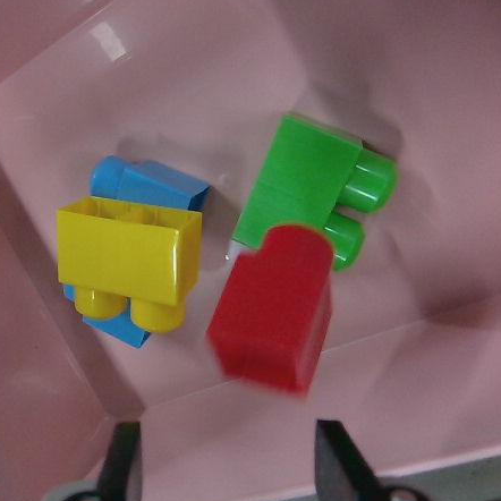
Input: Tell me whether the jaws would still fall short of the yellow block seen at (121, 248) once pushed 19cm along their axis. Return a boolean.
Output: false
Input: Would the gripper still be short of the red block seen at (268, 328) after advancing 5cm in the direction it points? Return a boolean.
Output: false
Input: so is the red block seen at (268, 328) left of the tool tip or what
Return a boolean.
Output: false
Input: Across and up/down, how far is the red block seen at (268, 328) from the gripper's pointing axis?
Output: 1.7cm right / 3.0cm up
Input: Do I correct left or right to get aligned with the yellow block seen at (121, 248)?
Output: left
